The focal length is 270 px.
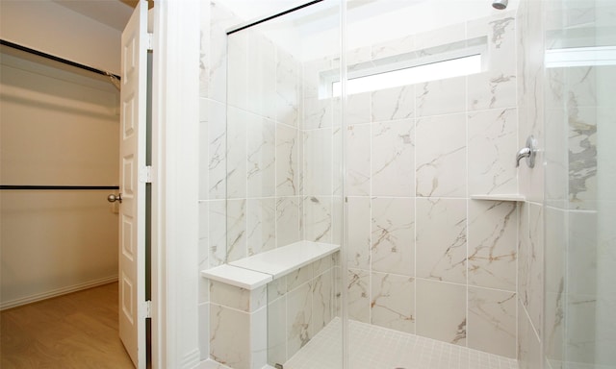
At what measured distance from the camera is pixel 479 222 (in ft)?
5.21

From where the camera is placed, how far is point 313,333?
1339 mm

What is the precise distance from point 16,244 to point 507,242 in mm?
3526

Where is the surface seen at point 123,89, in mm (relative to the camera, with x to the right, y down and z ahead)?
(-1118, -575, 1650)

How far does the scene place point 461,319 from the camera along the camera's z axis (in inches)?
64.1

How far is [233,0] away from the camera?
161 centimetres

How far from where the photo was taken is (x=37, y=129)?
229 cm

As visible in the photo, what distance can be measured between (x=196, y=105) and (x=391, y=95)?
1.22m

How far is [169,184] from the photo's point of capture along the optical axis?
4.21 ft

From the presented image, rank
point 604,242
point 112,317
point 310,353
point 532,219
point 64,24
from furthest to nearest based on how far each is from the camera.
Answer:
point 64,24, point 112,317, point 310,353, point 532,219, point 604,242

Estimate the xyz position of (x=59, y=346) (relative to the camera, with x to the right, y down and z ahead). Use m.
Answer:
(-1.44, 0.94, 1.57)

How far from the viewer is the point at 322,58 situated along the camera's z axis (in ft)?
4.21

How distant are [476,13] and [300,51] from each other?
1127 millimetres

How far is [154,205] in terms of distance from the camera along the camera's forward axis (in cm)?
132

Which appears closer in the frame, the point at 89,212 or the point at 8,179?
the point at 8,179

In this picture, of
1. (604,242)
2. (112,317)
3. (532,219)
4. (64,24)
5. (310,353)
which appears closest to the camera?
(604,242)

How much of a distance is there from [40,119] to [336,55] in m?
2.62

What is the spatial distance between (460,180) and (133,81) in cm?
194

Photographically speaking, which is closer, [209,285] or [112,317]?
[209,285]

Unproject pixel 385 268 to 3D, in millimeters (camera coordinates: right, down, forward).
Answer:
(524, 570, 1841)

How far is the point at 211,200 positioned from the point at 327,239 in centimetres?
66

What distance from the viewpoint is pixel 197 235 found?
4.59 ft

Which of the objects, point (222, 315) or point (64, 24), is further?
point (64, 24)
